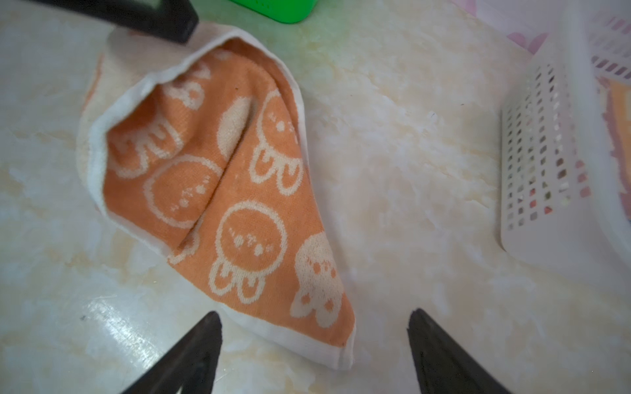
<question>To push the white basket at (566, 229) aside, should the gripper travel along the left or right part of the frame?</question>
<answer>Right.</answer>
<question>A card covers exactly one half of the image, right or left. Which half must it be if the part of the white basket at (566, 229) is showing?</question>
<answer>Left.</answer>
